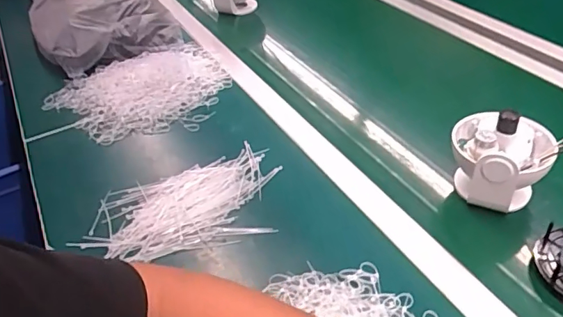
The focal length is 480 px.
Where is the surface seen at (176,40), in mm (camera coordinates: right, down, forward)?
(-202, -229, 923)

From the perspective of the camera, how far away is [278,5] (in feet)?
3.706

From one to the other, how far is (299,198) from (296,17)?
70.1 centimetres

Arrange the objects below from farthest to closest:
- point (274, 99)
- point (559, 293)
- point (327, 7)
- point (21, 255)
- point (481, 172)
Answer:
point (327, 7) > point (274, 99) > point (481, 172) > point (559, 293) > point (21, 255)

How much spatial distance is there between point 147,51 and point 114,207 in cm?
39.4

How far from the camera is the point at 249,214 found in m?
0.594

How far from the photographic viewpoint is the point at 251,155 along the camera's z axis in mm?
676

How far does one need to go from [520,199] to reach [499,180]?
0.066 m

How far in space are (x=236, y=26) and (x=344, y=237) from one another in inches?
27.47

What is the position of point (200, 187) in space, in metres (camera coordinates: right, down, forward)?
(-0.105, 0.038, 0.629)

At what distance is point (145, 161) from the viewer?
691 millimetres

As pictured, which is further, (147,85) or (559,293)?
(147,85)

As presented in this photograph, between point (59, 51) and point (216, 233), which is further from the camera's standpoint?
point (59, 51)

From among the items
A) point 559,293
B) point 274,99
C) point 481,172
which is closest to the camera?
point 559,293

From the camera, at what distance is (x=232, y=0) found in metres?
1.042

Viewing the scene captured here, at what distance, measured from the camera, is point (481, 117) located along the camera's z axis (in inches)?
23.46

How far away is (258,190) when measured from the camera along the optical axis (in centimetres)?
62.4

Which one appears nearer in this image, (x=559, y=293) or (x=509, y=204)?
(x=559, y=293)

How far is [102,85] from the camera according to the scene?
0.825 m

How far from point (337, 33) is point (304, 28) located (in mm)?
87

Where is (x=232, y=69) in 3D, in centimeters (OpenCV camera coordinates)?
(-8.7, -16.0, 85.6)

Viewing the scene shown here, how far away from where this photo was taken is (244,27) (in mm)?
1088

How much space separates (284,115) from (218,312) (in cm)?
51.6
